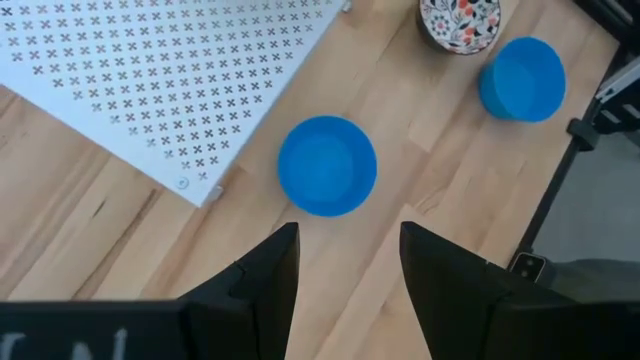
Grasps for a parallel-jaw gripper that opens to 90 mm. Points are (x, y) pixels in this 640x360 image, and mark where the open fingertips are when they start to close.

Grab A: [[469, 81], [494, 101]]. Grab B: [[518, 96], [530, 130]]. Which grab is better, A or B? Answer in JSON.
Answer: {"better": "B", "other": "slips"}

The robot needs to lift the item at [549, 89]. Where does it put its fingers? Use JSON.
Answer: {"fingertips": [[512, 66], [513, 34]]}

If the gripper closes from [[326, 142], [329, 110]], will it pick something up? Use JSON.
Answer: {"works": true}

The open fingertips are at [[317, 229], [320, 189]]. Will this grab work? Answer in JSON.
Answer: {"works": true}

